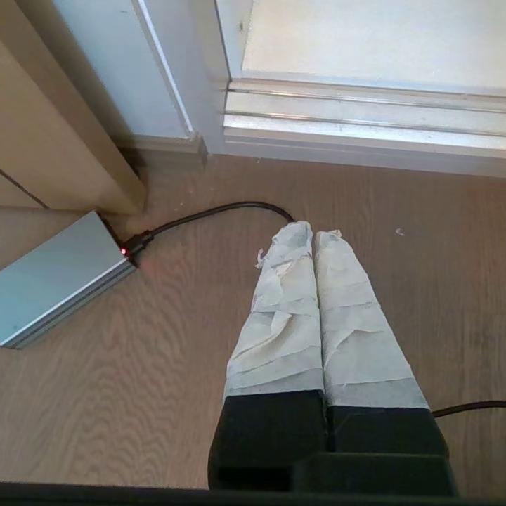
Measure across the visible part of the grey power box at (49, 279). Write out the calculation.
Physical span ~ 10.9 cm
Edges: (31, 251), (71, 312)
Span in the image = sqrt((71 - 31)**2 + (312 - 251)**2) = 73 px
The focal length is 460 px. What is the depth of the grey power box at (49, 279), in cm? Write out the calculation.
Depth = focal length * physical span / span in the image = 460 * 10.9 / 73 = 68.7 cm
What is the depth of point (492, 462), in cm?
61.7
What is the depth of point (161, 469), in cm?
63.2
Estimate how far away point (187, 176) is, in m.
0.766
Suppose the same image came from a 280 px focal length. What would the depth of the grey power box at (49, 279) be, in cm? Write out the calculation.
Depth = focal length * physical span / span in the image = 280 * 10.9 / 73 = 41.8 cm
